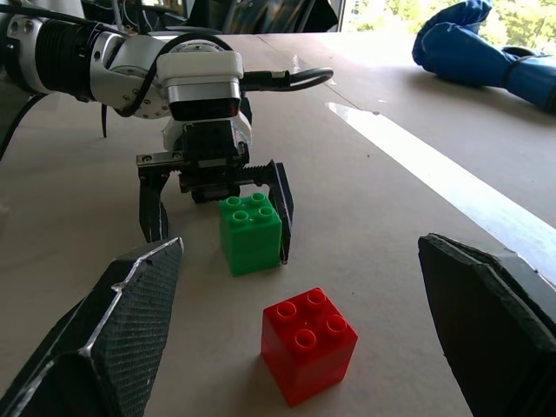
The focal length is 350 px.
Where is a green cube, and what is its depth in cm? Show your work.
Position in the image: (249, 221)
Edge pixels: (245, 197), (257, 270)
Size in pixels = sqrt((257 - 245)**2 + (270 - 197)**2) = 74 px
Physical size ~ 4.6 cm
Depth = focal length * physical size / size in pixels = 350 * 4.6 / 74 = 21.8 cm
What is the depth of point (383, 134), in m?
0.388
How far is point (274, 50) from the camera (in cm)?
66.0
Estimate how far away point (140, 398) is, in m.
0.070
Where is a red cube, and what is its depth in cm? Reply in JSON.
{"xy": [307, 342], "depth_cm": 14.3}
